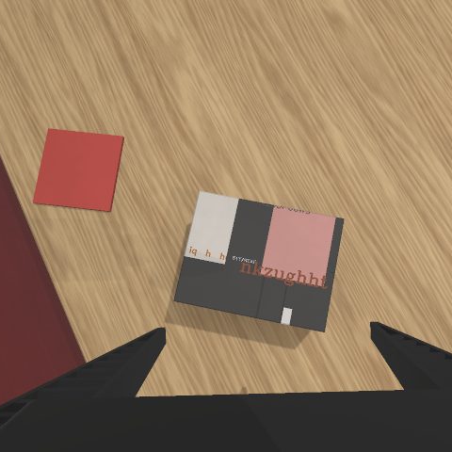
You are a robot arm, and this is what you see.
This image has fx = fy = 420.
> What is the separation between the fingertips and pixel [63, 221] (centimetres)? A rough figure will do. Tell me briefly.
Right now, pixel [63, 221] is 28 centimetres from the gripper tips.
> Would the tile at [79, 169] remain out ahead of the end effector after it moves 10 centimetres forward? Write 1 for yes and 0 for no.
1
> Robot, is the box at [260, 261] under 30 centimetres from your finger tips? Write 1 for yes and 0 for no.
1
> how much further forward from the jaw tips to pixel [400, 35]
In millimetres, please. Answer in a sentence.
For the fingertips to be even with pixel [400, 35], the arm must advance 249 millimetres.
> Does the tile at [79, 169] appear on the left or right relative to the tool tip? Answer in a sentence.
Relative to my fingers, the tile at [79, 169] is on my left.
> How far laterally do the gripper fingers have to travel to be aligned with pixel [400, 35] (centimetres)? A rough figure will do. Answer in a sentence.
The arm's lateral step to align the jaws with pixel [400, 35] is 13 centimetres to the right.
